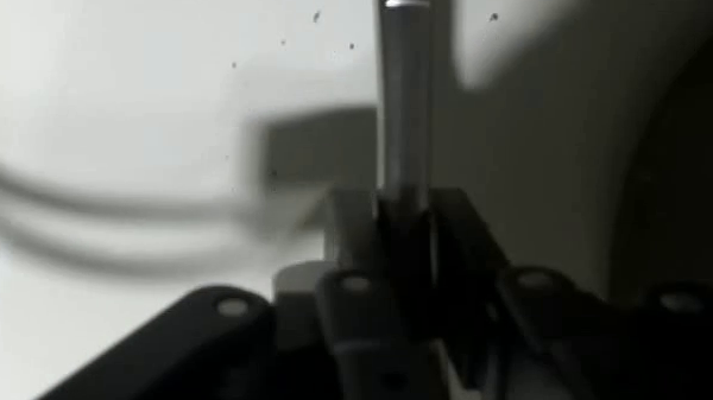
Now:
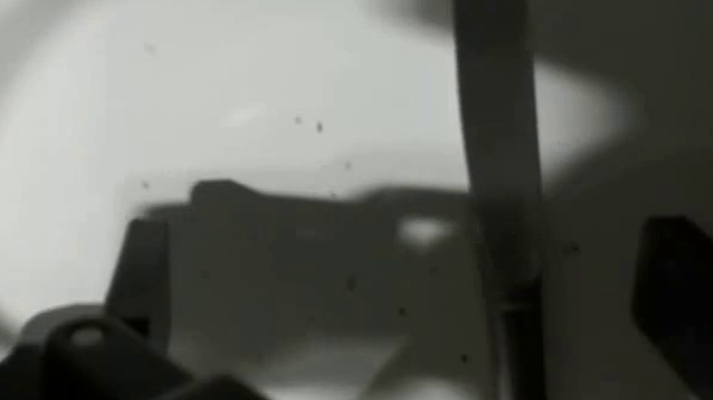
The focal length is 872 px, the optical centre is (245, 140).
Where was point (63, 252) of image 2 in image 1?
out of view
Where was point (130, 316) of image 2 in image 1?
on the gripper
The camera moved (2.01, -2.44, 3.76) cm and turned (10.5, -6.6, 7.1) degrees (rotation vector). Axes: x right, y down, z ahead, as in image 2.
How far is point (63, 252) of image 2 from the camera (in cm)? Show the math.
In image 1: out of view, so can't triangulate
Estimated depth ≈ 18.0 cm
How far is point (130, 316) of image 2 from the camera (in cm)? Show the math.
In image 1: it moves with the camera, so can't triangulate
Estimated depth ≈ 12.4 cm
